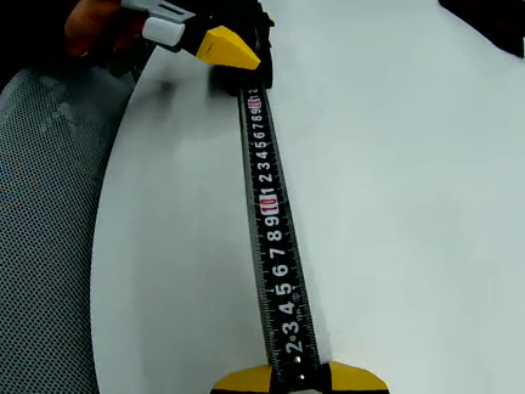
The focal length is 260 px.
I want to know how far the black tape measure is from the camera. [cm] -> ~11.5 cm
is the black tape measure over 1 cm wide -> yes
